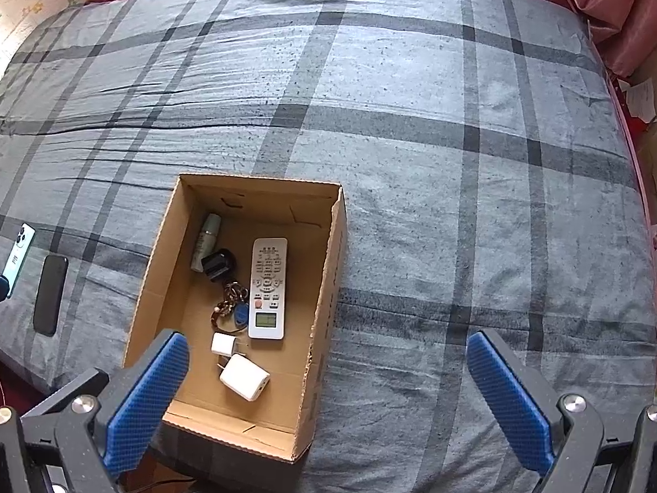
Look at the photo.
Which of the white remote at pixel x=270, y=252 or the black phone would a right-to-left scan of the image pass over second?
the black phone
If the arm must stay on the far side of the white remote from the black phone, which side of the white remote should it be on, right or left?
right
